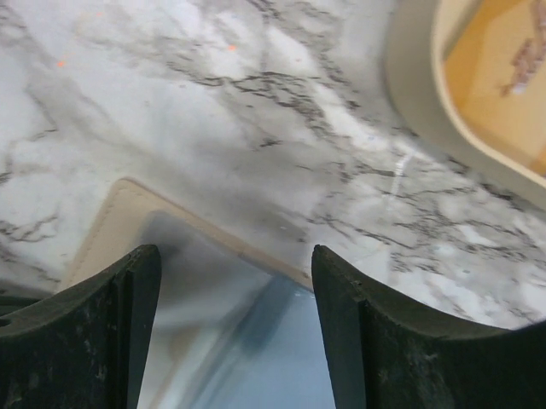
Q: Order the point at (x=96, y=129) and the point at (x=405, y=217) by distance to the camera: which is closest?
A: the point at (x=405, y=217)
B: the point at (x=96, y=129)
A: B
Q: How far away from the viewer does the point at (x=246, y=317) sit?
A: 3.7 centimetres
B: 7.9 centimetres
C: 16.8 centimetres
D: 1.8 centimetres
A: C
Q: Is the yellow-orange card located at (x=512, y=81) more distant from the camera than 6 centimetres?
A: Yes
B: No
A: A
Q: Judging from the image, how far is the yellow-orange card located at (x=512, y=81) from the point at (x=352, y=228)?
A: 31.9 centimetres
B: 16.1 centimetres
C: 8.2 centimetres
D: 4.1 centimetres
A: C
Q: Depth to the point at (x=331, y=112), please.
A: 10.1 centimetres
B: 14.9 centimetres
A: B
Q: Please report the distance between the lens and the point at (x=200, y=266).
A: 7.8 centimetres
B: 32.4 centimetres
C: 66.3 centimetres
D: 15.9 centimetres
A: D
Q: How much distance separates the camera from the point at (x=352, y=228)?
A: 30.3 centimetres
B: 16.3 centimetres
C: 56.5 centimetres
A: B
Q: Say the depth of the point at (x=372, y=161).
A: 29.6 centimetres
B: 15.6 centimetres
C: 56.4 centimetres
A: B
